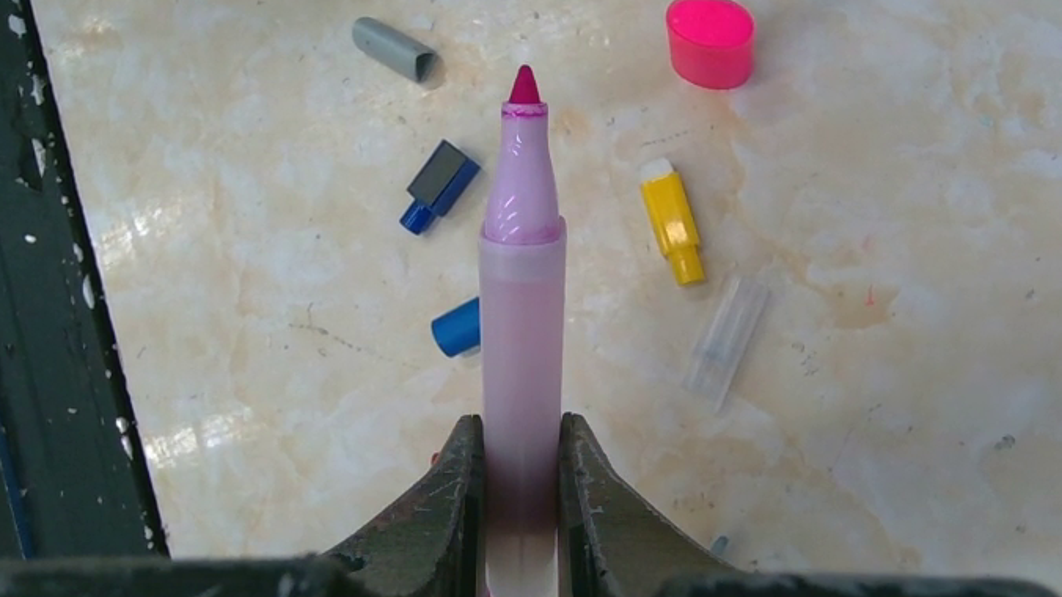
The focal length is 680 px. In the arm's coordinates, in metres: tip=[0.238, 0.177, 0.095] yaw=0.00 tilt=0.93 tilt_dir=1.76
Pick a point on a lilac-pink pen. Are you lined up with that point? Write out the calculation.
Lilac-pink pen: pixel (520, 256)
Spot straight below the gripper: (591, 405)
Error right in the image ≈ 0.010 m, after correcting for the viewing angle (in raw pixels, the point is left of the landing spot)
Error up in the image ≈ 0.031 m
Image right, in the arm's axes = (cos(yaw), sin(yaw)) = (cos(0.00), sin(0.00)) = (1.000, 0.000)
Image up, in the arm's axes = (-sin(yaw), cos(yaw)) = (0.000, 1.000)
Move = error right * image right + error up * image up = 0.010 * (1.000, 0.000) + 0.031 * (0.000, 1.000) = (0.010, 0.031) m
New position = tip + move = (0.238, 0.177) + (0.010, 0.031) = (0.248, 0.208) m
Length of the move = sqrt(0.010^2 + 0.031^2) = 0.033 m
Lined up (within 0.02 m)? 0.033 >= 0.02, so no
